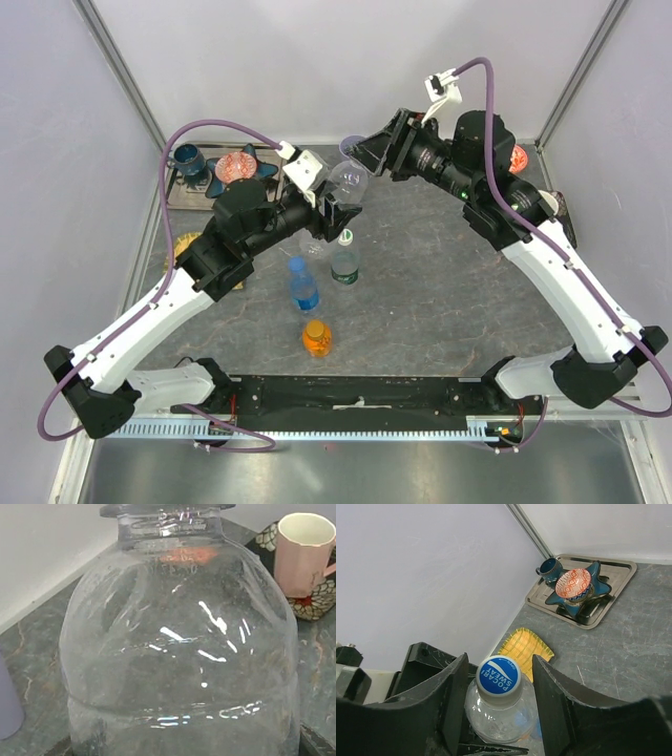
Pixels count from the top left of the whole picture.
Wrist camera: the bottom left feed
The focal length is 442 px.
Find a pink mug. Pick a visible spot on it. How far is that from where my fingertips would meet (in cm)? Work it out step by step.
Where the fingertips would meet: pixel (196, 729), depth ≈ 14.9 cm
Pink mug: pixel (307, 555), depth ≈ 62.1 cm
Ahead = object depth − fingertip depth = 62.1 − 14.9 = 47.2 cm
Right of the fingertips ≈ 15.2 cm
Down from the fingertips ≈ -18.7 cm
Total distance = √(ahead² + right² + down²) = √(47.2² + 15.2² + (-18.7)²) = 53.0 cm
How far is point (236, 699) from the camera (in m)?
0.091
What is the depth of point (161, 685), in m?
0.090
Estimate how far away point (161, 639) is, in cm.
8.9
